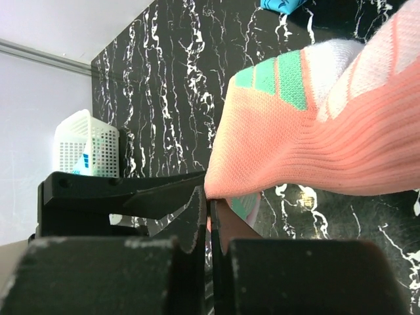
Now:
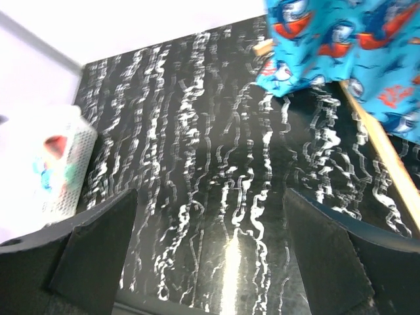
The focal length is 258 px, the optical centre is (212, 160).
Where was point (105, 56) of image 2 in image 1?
[103, 46]
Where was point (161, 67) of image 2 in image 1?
[155, 34]
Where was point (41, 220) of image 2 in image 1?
hidden
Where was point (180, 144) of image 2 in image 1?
[196, 115]
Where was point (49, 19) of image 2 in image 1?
[34, 27]
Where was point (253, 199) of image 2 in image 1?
hidden
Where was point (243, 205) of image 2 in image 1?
hidden
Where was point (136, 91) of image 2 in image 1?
[139, 72]
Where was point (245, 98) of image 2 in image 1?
[254, 33]
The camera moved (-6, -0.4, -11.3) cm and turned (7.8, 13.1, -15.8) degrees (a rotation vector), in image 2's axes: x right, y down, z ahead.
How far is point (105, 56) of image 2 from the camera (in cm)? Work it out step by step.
In image 1: (103, 46)
Lens distortion: small
Without the rotation = (103, 46) rotated by (-7.8, -13.1, 15.8) degrees = (70, 41)
Disparity in x = 70 - 105 = -35 px
Pixels from centre = 70 - 212 = -142 px
Depth = (focal length * move right - pixels from centre * move ahead) / disparity = (258 * (-6) - (-142) * (-11.3)) / (-35) = (-1548 - 1604.6) / (-35) = -3152.6 / (-35) = 90.1 cm
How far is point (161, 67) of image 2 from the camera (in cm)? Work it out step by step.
In image 1: (155, 34)
Lens distortion: small
Without the rotation = (155, 34) rotated by (-7.8, -13.1, 15.8) degrees = (128, 50)
Disparity in x = 128 - 161 = -33 px
Pixels from centre = 128 - 212 = -84 px
Depth = (focal length * move right - pixels from centre * move ahead) / disparity = (258 * (-6) - (-84) * (-11.3)) / (-33) = (-1548 - 949.2) / (-33) = -2497.2 / (-33) = 75.7 cm
